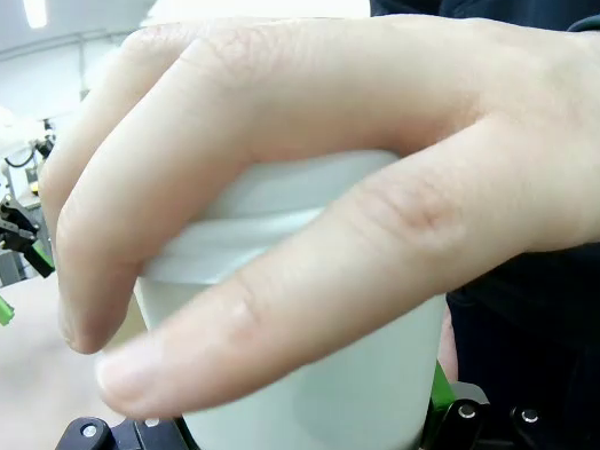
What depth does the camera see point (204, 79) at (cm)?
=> I'd say 6.2 centimetres.
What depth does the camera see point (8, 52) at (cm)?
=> I'd say 453.1 centimetres.
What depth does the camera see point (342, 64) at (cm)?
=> I'd say 6.4 centimetres.
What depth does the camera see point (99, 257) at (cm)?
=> I'd say 6.9 centimetres.
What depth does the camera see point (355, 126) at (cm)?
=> I'd say 6.7 centimetres.
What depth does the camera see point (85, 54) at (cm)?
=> I'd say 520.2 centimetres.
